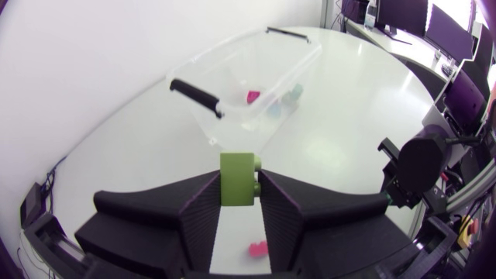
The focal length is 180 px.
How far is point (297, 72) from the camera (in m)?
0.262
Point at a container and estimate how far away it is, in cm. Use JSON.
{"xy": [257, 66], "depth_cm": 46.9}
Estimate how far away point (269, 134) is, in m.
0.385
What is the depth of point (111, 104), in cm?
50.1
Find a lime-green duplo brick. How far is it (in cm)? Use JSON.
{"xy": [240, 163], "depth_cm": 10.0}
